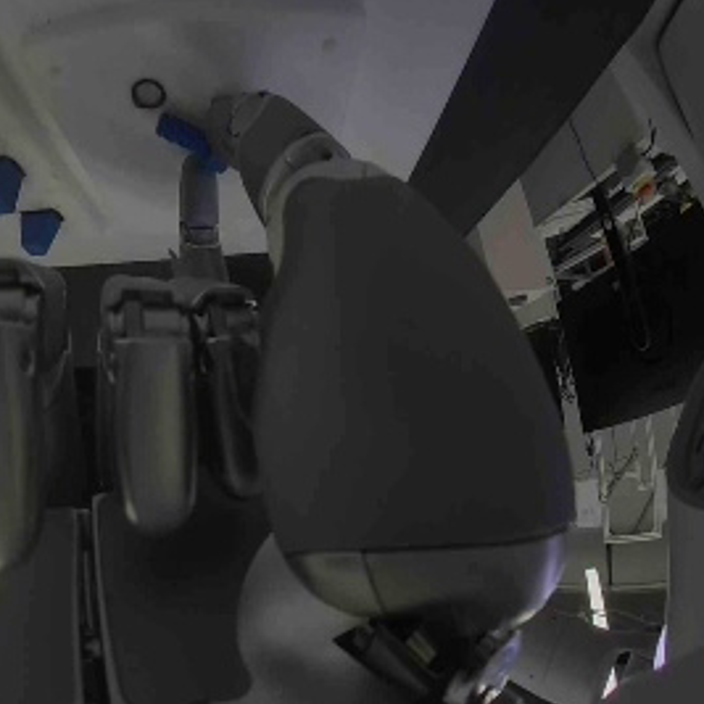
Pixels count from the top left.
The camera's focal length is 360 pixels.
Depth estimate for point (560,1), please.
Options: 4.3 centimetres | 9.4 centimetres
9.4 centimetres
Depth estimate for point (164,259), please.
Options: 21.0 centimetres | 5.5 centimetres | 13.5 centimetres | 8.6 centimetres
21.0 centimetres
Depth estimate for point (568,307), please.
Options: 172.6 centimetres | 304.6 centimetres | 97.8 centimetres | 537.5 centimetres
97.8 centimetres
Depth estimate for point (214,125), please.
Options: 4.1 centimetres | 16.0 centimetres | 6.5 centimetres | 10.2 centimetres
10.2 centimetres
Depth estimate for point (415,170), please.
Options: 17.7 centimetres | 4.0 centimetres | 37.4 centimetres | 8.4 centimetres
17.7 centimetres
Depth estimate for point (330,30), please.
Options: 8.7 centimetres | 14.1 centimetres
8.7 centimetres
